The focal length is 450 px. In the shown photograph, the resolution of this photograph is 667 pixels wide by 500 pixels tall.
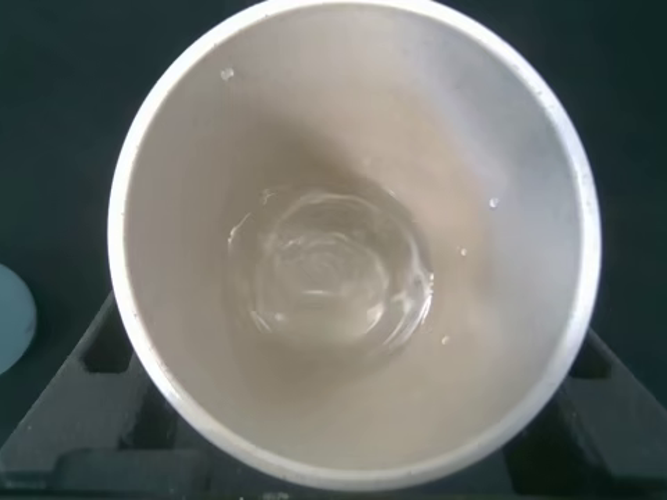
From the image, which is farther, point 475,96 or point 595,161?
point 595,161

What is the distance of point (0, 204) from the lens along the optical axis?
24.8cm

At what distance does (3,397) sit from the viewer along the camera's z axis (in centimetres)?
23.1

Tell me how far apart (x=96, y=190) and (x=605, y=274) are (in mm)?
293

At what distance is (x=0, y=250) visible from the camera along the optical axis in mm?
244

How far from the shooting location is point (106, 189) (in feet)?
0.831

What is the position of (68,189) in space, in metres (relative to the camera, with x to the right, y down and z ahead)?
(-0.155, -0.035, 0.252)

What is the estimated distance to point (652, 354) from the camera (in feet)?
0.842

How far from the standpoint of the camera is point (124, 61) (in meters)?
0.265

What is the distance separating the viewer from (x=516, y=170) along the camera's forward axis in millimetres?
89

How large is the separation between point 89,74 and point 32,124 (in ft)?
0.149

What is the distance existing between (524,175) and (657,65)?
272mm

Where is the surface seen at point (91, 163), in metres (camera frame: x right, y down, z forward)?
(-0.143, -0.051, 0.255)

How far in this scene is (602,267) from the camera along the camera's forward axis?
26.3 cm

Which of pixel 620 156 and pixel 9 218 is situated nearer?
pixel 9 218

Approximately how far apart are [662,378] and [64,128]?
14.40 inches

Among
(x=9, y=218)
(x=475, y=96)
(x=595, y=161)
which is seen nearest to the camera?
(x=475, y=96)
